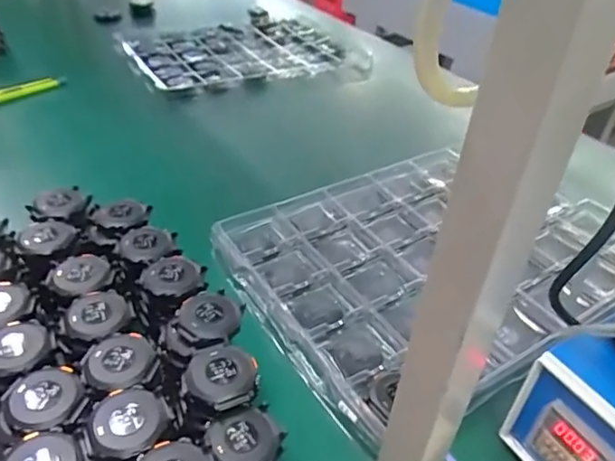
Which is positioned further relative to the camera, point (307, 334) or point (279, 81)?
point (279, 81)

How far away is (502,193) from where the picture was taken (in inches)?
8.04

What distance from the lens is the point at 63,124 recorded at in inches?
40.31

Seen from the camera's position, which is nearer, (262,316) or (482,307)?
(482,307)

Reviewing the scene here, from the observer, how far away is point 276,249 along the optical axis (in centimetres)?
57.1

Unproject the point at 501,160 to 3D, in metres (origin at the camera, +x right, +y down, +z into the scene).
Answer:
(0.073, -0.026, 0.201)

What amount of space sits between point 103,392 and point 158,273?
0.117m

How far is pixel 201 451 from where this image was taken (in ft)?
1.076

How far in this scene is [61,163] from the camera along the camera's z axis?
1.174 m

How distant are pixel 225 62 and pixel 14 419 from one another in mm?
820

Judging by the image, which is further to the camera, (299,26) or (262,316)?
(299,26)

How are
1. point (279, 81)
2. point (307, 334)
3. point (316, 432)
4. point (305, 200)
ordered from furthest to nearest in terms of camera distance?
point (279, 81), point (305, 200), point (307, 334), point (316, 432)

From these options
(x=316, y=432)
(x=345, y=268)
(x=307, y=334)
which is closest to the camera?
(x=316, y=432)

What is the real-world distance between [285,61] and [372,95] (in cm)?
21.0

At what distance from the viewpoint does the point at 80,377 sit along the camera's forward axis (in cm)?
36.7

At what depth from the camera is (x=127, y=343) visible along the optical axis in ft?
1.278

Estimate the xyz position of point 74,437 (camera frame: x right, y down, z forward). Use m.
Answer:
(-0.145, 0.129, 0.331)

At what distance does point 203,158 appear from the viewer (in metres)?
1.193

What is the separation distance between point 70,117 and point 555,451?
0.972 metres

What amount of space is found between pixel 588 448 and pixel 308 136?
3.122 ft

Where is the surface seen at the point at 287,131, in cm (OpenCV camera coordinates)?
(-4.4, -21.7, 116.9)

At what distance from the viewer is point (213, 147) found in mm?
1151

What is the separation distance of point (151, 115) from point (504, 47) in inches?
35.89
